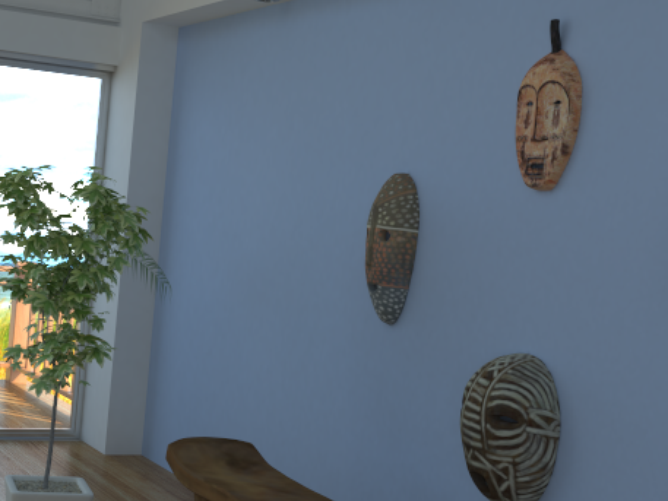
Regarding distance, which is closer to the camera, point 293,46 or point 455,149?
point 455,149

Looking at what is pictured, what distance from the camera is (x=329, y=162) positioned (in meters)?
5.10

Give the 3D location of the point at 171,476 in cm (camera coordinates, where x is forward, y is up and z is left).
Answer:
(615, -108, 77)

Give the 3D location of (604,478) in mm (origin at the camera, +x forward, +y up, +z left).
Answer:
(3636, -625, -737)

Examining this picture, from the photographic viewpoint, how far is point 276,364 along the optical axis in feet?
17.6

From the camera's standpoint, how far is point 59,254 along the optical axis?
15.0 ft

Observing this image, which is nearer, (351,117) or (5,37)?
(351,117)

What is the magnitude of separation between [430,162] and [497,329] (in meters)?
0.69

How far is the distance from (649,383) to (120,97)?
3.88m

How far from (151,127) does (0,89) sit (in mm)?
813

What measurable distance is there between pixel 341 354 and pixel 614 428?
1500 millimetres

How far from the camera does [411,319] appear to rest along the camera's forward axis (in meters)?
4.52

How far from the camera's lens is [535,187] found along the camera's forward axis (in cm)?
392

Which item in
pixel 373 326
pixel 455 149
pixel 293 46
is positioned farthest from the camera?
pixel 293 46

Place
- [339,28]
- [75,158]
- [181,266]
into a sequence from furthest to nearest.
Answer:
[75,158]
[181,266]
[339,28]

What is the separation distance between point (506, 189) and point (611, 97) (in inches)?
20.4

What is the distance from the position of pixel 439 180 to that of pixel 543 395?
94 centimetres

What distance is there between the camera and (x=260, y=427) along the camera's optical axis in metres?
5.46

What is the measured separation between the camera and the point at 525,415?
3.78m

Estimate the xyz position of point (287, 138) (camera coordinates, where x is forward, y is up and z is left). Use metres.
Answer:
(5.43, 0.47, 0.20)

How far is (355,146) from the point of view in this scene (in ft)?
16.2

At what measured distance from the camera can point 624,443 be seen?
141 inches

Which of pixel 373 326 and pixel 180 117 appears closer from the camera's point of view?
pixel 373 326
